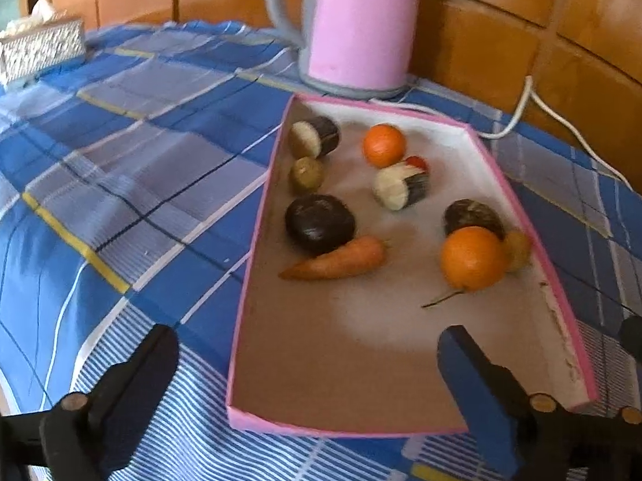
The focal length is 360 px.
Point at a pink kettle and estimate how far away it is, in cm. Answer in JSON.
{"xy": [353, 42], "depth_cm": 37.7}
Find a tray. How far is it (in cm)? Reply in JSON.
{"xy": [327, 358], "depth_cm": 17.3}
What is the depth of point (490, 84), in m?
0.49
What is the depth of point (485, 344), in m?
0.18
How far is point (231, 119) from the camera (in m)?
0.35
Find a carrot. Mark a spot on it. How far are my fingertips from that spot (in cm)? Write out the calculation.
Where the fingertips would meet: pixel (306, 320), depth ≈ 13.1 cm
Carrot: pixel (362, 254), depth ≈ 20.4 cm
Ahead = object depth − fingertip depth = 20.4 − 13.1 = 7.3 cm
Right of the fingertips ≈ 3.2 cm
Down from the fingertips ≈ -2.0 cm
Distance = √(ahead² + right² + down²) = √(7.3² + 3.2² + (-2.0)²) = 8.2 cm
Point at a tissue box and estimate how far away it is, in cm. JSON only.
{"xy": [28, 47], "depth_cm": 39.4}
